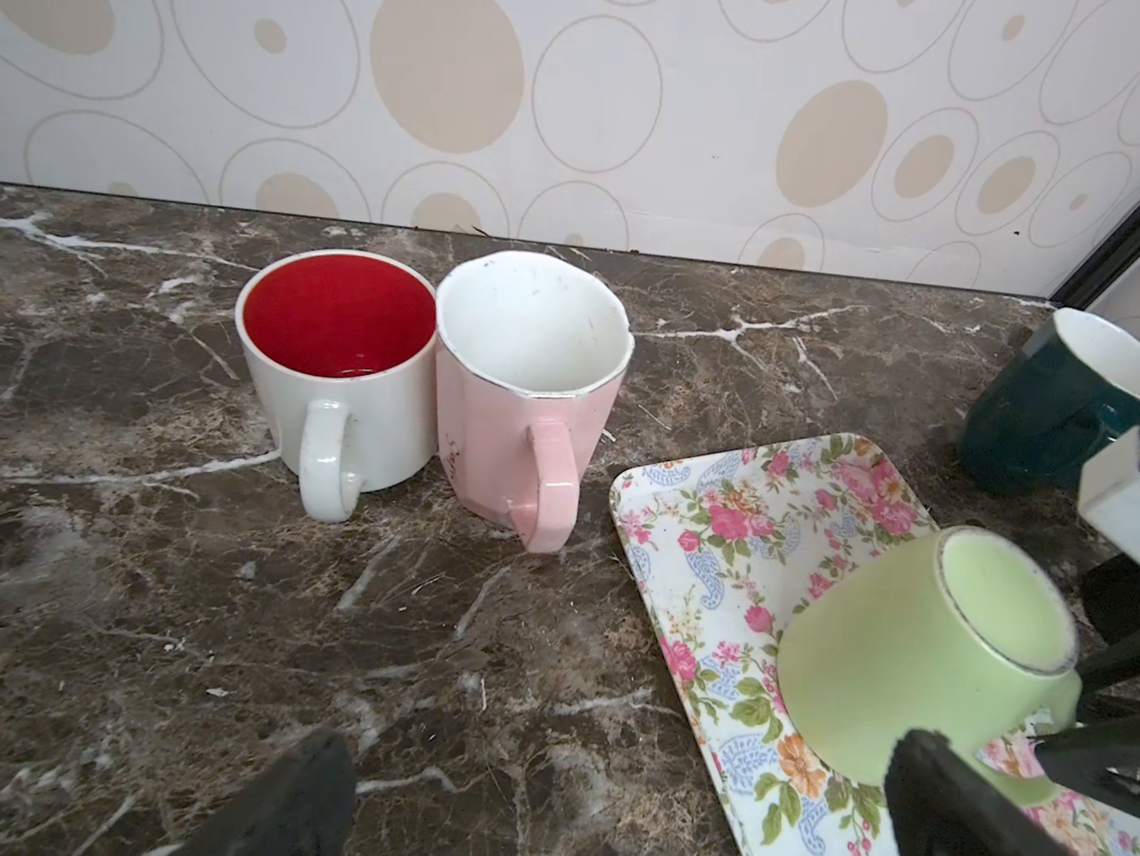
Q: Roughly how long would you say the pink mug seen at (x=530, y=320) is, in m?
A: 0.118
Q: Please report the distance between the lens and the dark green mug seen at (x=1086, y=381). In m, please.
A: 0.332
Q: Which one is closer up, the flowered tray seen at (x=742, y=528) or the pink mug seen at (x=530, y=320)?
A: pink mug
